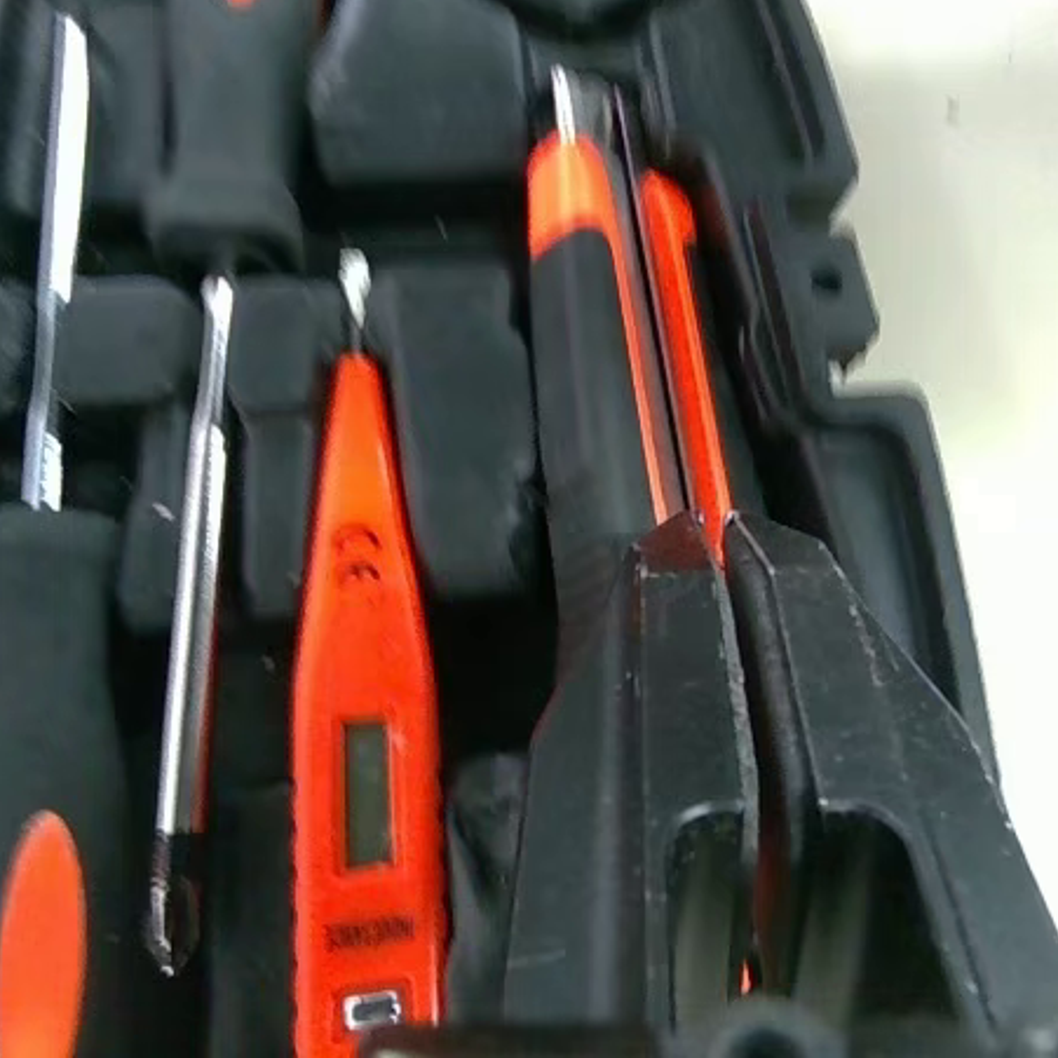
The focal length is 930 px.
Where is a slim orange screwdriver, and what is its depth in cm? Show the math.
Position in the image: (362, 709)
Edge pixels: (300, 654), (429, 653)
Size in the image = sqrt((429 - 300)^2 + (654 - 653)^2) = 129 px
True size: about 1.5 cm
Distance from the camera = focal length * true size / size in the image = 930 * 1.5 / 129 = 10.8 cm
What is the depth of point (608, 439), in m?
0.12
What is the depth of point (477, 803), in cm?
11.2
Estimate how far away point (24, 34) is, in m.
0.15
